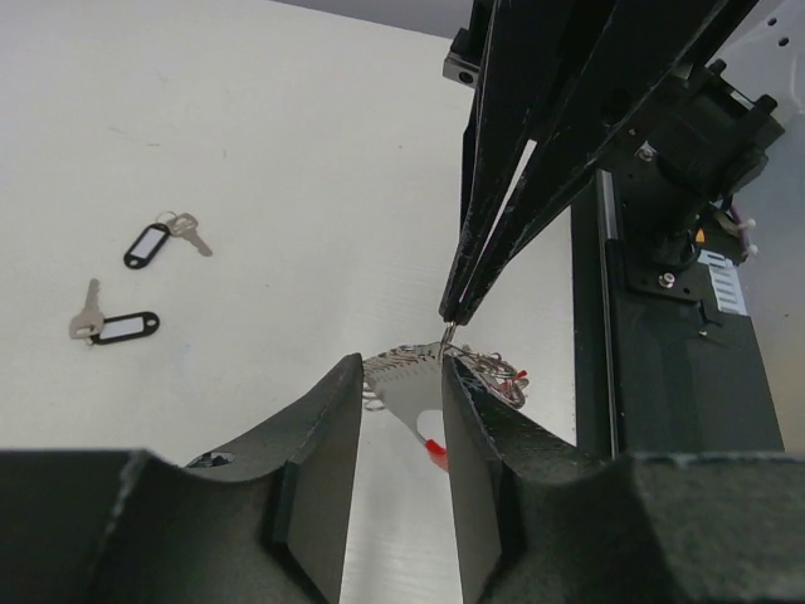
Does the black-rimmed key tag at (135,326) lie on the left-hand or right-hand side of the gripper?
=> Left, no doubt.
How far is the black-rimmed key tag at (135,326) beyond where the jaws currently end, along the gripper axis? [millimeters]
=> Still 141 mm.
